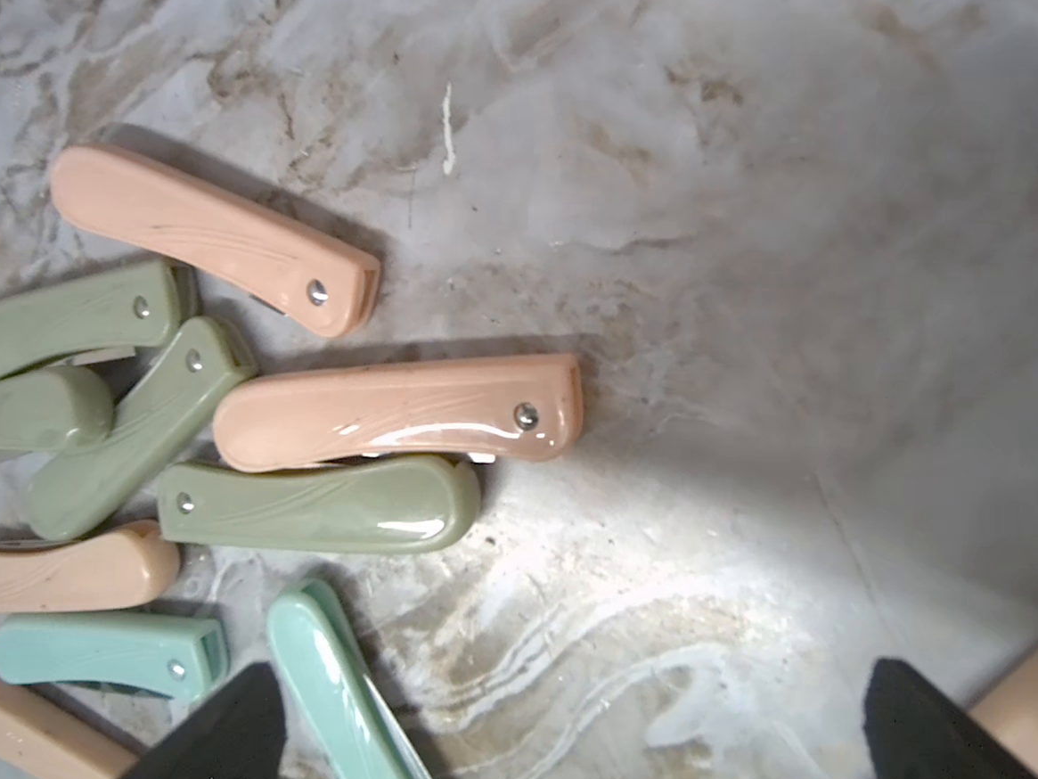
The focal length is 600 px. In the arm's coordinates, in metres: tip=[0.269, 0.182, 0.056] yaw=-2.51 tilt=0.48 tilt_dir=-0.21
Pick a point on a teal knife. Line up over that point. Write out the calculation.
Teal knife: at (346, 717)
Spot straight below the gripper: (642, 574)
Offset right in the picture ≈ -0.075 m
Offset up in the picture ≈ -0.044 m
Picture right, in the arm's axes = (cos(yaw), sin(yaw)) = (cos(-2.51), sin(-2.51)) = (-0.807, -0.590)
Picture up, in the arm's axes = (-sin(yaw), cos(yaw)) = (0.590, -0.807)
Move = offset right × picture right + offset up × picture up = -0.075 × (-0.807, -0.590) + (-0.044) × (0.590, -0.807) = (0.035, 0.080) m
Goal = tip + move = (0.269, 0.182) + (0.035, 0.080) = (0.304, 0.262) m
Distance to move = √(0.035² + 0.080²) = 0.087 m
Lined up before moving (within 0.02 m)? 0.087 ≥ 0.02, so no
